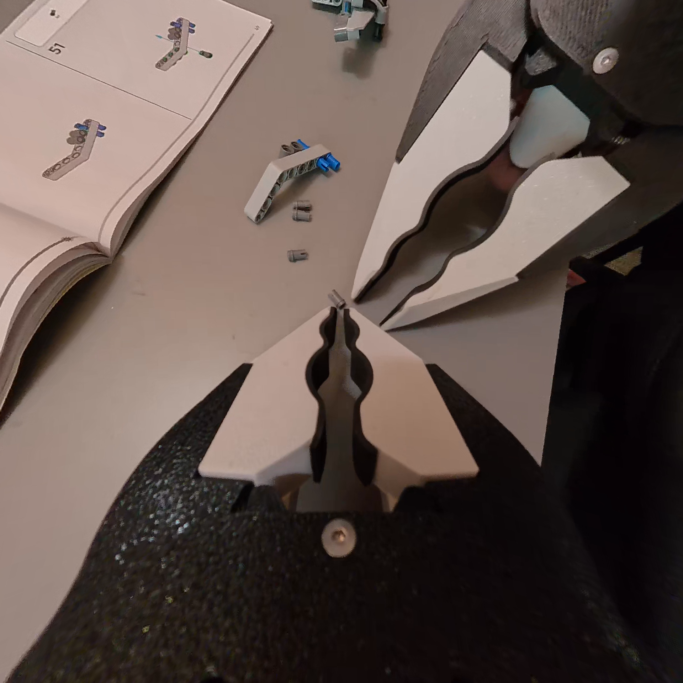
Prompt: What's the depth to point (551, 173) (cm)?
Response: Roughly 9.8 centimeters from the viewpoint.

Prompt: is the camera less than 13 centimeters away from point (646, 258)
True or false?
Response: False.

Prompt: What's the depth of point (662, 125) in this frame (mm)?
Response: Estimated at 83 millimeters.

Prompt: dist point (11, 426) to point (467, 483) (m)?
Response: Around 0.181 meters.

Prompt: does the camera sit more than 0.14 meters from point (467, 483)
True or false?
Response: False.

